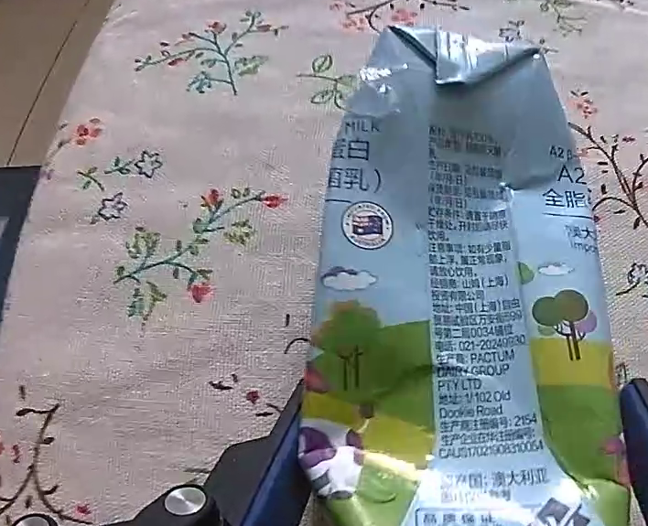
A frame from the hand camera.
Query: Would you say the spot at (562,303) or the spot at (107,351) is farther from the camera?
Result: spot at (107,351)
Query: Find the depth of the crumpled blue-and-green milk carton at (463,292). (Unit: cm) Digits only.
Result: 10.7
Query: From where this photo was taken, how far away is the spot at (209,372) in cm? Digits only.
Result: 14.0
Query: which of the spot at (551,236) and the spot at (266,114) does the camera see from farther away
Result: spot at (266,114)
Query: Estimate how far from the lens the spot at (349,300) is. (Unit: cm) Digits only.
Result: 10.7
Query: Estimate depth: the spot at (281,473). (Unit: cm) Digits only.
Result: 9.2
Query: In the actual world, the crumpled blue-and-green milk carton at (463,292) is how far from the spot at (281,473) in cm? Digits only.
Result: 4.9
Query: Say how far the spot at (562,303) is from the spot at (551,236). (Unit: cm) Digits only.
Result: 1.6
